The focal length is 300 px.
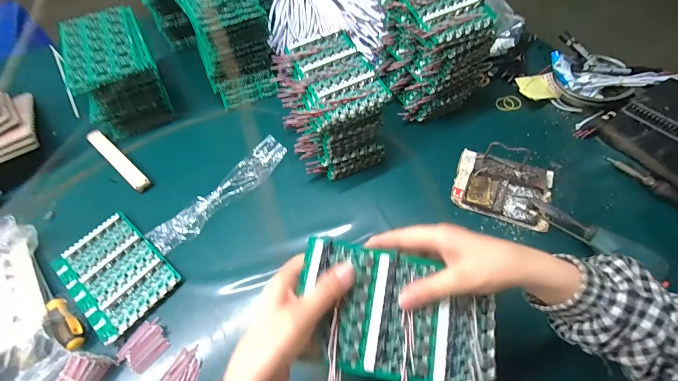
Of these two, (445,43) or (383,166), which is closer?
(445,43)

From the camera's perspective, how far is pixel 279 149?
22.78 inches

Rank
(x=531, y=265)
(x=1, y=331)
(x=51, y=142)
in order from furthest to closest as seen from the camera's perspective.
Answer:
(x=51, y=142), (x=1, y=331), (x=531, y=265)

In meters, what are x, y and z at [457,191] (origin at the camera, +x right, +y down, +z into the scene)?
(0.199, 0.002, 0.513)

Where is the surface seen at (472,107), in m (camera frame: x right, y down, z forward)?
(0.272, -0.169, 0.621)

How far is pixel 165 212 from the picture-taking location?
1.722ft

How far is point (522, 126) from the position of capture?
578 millimetres

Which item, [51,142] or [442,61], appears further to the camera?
[51,142]

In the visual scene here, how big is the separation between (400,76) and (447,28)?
159 millimetres

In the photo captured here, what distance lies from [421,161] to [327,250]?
13.34 inches

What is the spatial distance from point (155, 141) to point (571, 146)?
0.787 meters

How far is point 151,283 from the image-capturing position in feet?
1.489

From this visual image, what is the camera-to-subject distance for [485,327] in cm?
28.8

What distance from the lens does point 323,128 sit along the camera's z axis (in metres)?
0.462

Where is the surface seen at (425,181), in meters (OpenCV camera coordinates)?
(0.151, -0.017, 0.534)

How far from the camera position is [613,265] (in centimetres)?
27.2

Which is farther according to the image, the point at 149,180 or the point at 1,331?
the point at 149,180

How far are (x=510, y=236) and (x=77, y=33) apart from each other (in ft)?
2.739

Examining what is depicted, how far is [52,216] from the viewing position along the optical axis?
527 millimetres

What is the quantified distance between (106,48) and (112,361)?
517 millimetres

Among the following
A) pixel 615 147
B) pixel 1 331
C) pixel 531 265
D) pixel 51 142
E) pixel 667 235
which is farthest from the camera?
pixel 51 142

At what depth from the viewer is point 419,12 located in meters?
0.488

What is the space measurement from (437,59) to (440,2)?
0.091 meters
